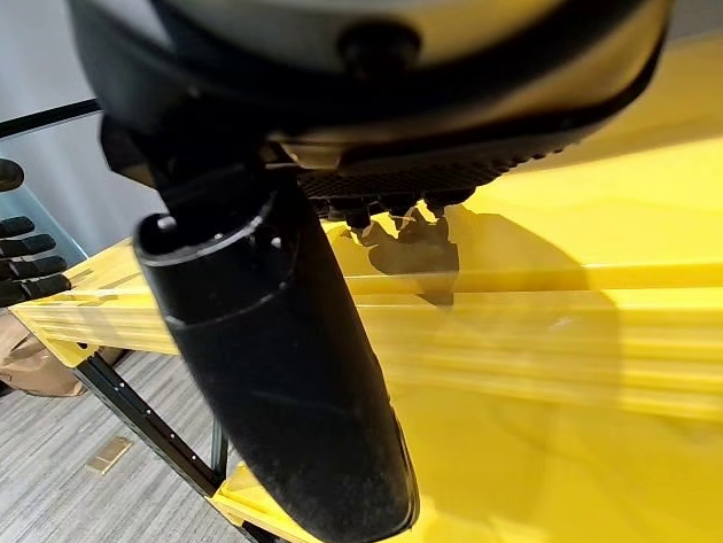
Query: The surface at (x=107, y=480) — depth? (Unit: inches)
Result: About 35.2 in
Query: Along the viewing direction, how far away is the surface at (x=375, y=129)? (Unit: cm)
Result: About 5.5 cm
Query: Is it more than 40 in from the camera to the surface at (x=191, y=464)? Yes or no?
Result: No
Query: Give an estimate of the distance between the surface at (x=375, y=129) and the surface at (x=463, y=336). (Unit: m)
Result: About 0.105 m
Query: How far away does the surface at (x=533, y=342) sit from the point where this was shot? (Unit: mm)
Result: About 126 mm
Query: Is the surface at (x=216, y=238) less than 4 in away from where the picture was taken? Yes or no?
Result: Yes
